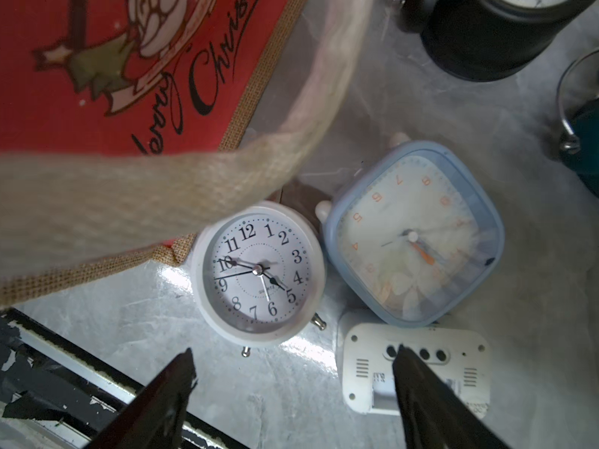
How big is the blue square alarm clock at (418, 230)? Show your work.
Physical size ≈ 9.1 cm
Endpoints: (347, 283), (480, 186)
Apparent size = √((480 − 347)² + (283 − 186)²) = 165 px
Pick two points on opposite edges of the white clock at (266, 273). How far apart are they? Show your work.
Physical size ≈ 8.0 cm
Endpoints: (195, 299), (323, 254)
Apparent size = √((323 − 195)² + (299 − 254)²) = 136 px
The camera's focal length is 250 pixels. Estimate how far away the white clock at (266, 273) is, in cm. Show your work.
Distance from the camera = focal length × physical size ÷ apparent size = 250 × 8.0 ÷ 136 = 14.7 cm
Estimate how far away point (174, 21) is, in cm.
11.8
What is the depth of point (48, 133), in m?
0.098
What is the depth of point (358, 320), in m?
0.165
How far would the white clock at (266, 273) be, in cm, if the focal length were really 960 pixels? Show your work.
Distance from the camera = focal length × physical size ÷ apparent size = 960 × 8.0 ÷ 136 = 56.5 cm
